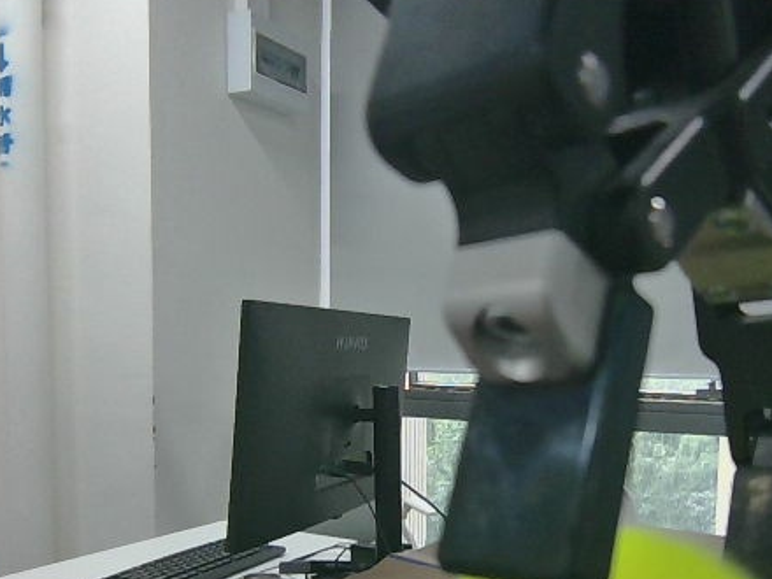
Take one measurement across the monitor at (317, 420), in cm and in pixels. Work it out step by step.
True size: about 30.6 cm
Edges: (314, 524), (321, 309)
Size in the image = sqrt((321 - 314)^2 + (524 - 309)^2) = 215 px
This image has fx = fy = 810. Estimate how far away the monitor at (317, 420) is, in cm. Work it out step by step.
Distance from the camera = focal length * true size / size in the image = 810 * 30.6 / 215 = 115.3 cm
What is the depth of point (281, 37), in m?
2.541
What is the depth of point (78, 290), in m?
2.266
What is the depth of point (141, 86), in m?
2.133
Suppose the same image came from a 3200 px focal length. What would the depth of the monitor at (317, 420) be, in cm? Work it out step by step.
Distance from the camera = focal length * true size / size in the image = 3200 * 30.6 / 215 = 455.4 cm
